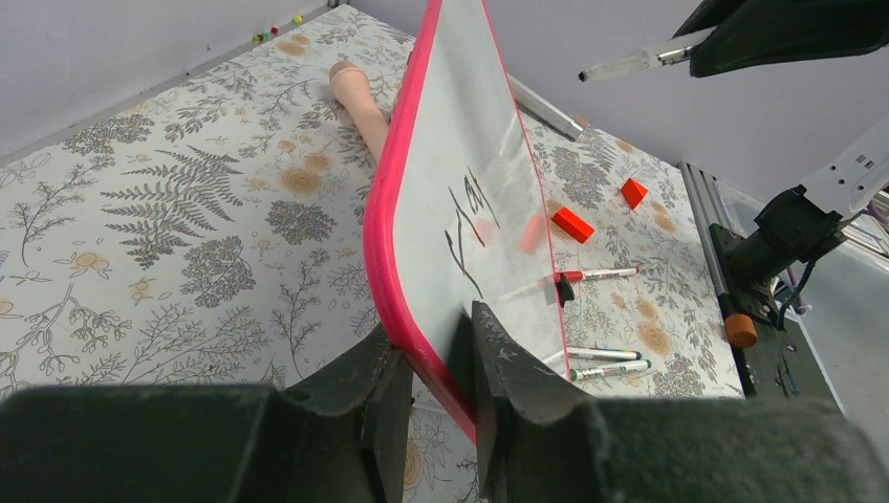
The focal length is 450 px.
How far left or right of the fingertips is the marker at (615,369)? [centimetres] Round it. From here, 16 cm right.
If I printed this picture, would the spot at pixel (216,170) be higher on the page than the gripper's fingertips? Yes.
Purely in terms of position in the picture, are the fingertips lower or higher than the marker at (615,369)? In the picture, the fingertips appear higher than the marker at (615,369).
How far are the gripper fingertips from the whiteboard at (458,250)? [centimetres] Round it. About 2 cm.
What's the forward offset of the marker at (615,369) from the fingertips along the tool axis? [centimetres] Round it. About 11 cm.
